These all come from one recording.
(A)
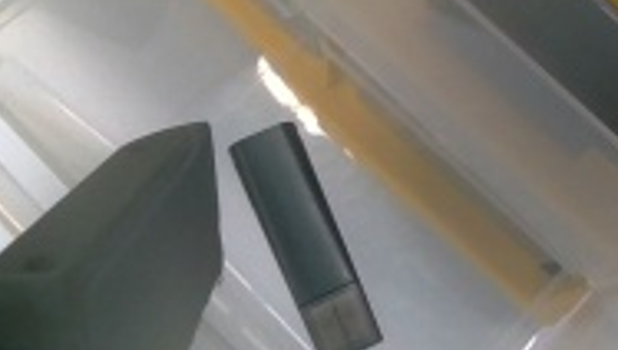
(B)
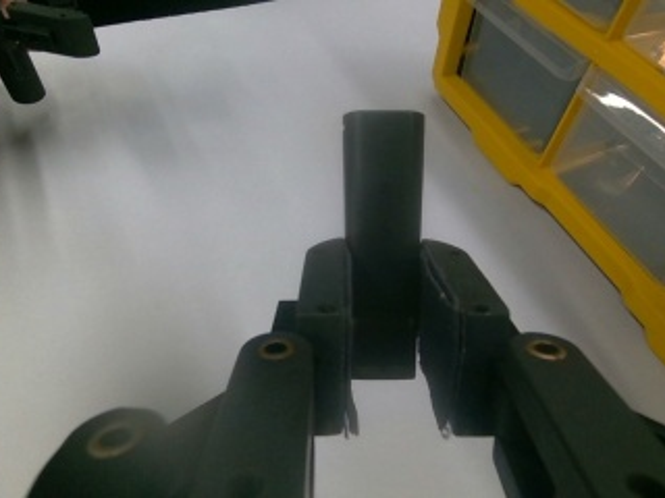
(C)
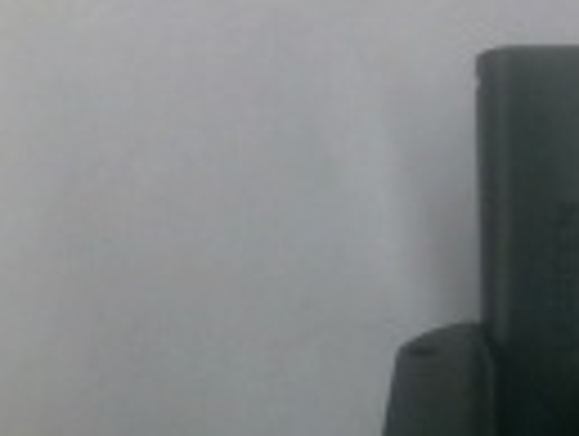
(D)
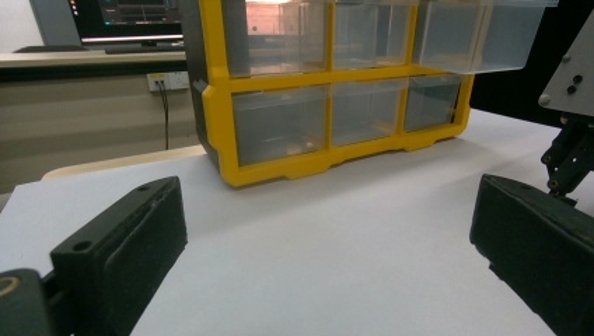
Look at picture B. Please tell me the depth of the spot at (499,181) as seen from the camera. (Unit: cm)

34.1 cm

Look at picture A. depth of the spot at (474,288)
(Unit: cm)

30.3 cm

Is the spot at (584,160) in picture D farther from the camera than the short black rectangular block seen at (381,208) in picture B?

yes

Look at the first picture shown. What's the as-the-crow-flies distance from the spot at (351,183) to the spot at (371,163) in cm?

1.3 cm

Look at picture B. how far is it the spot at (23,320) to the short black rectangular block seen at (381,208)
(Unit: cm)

26.7 cm

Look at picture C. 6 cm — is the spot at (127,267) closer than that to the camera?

no

